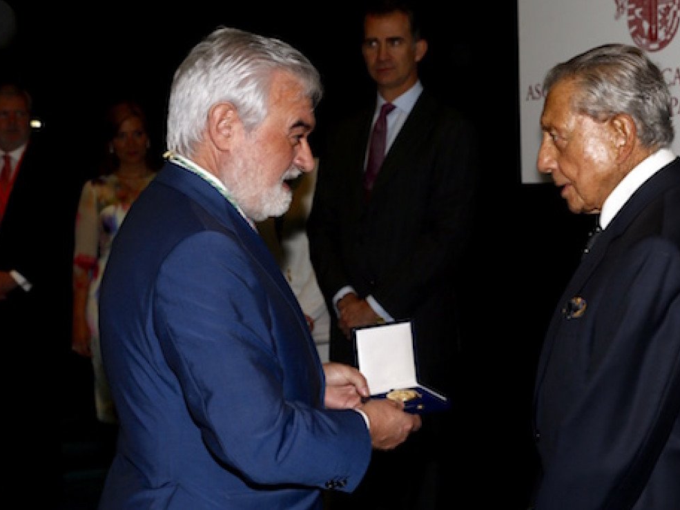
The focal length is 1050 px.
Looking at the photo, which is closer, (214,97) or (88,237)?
(214,97)

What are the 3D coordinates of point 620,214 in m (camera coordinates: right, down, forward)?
(0.47, -0.07, 1.75)

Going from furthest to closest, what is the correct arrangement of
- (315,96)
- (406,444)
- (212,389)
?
1. (406,444)
2. (315,96)
3. (212,389)

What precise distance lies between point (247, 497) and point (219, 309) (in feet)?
1.05

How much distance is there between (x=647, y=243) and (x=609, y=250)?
0.13 m

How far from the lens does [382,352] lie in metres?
2.26

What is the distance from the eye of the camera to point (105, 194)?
4.25 m

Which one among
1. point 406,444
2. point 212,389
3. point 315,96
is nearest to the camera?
point 212,389

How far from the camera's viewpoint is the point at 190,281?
1.50 m

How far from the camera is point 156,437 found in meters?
1.60

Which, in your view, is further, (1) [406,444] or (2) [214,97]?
(1) [406,444]

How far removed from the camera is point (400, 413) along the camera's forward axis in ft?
5.88

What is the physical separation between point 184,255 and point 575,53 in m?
2.16

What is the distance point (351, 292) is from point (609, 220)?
175cm

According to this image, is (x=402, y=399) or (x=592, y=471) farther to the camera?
(x=402, y=399)

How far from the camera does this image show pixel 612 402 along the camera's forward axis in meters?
1.58

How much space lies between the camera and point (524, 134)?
143 inches

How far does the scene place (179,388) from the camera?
1581mm

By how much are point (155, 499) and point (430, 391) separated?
0.66 metres

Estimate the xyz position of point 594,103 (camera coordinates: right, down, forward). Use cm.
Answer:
(44, -26, 178)

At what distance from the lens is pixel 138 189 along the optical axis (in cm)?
428

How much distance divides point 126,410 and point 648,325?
0.81m

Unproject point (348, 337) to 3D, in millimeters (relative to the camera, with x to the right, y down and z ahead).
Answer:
(28, 276, 3517)
